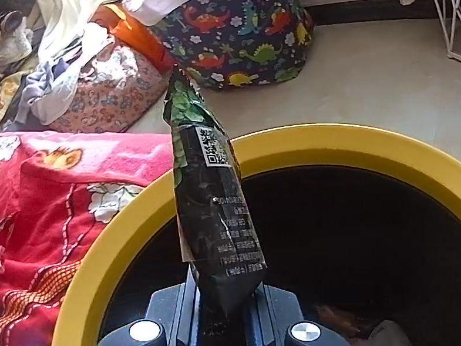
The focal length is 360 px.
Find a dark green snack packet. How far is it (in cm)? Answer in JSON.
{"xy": [215, 225], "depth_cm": 9.3}
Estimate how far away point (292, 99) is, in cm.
116.5
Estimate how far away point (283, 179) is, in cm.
24.1
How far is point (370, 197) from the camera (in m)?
0.223
